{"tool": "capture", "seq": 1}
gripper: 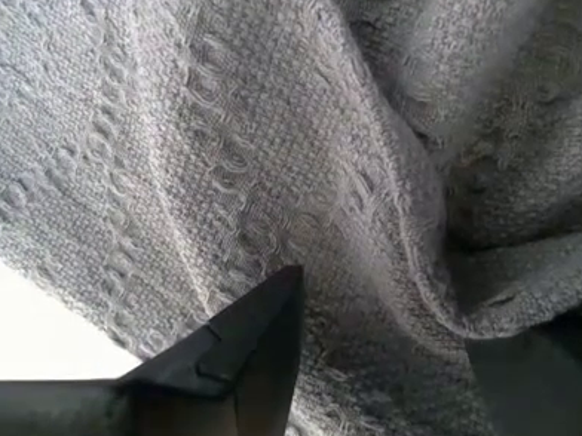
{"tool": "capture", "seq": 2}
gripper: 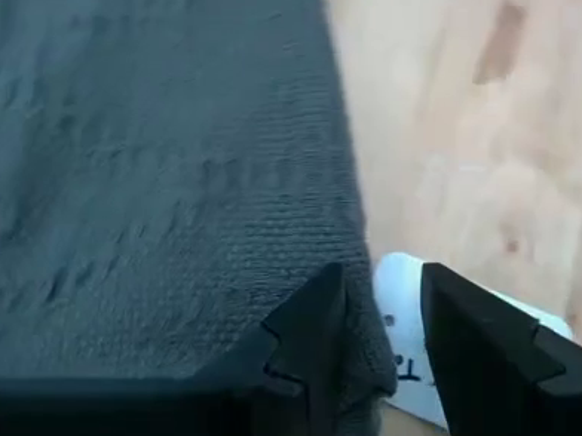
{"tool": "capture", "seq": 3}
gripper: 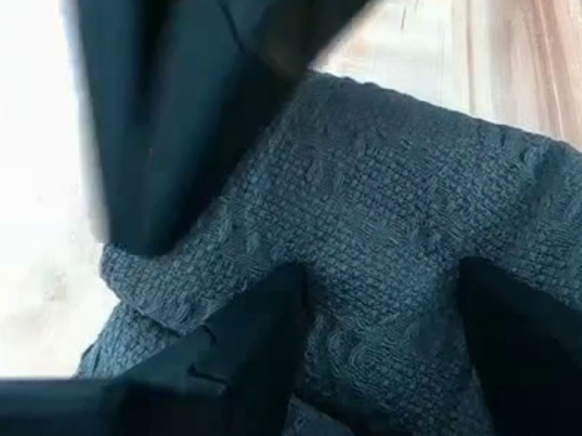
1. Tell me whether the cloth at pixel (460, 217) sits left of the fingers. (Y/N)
N
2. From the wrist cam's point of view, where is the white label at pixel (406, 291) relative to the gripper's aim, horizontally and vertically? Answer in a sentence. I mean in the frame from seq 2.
The alignment correction needed for the white label at pixel (406, 291) in the gripper frame is 0.2 inches right and 0.2 inches down.
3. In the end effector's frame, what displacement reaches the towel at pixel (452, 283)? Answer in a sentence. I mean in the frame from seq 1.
Expressed in the hand's own frame, the displacement to the towel at pixel (452, 283) is 0.4 inches right, 0.4 inches up and 0.7 inches back.
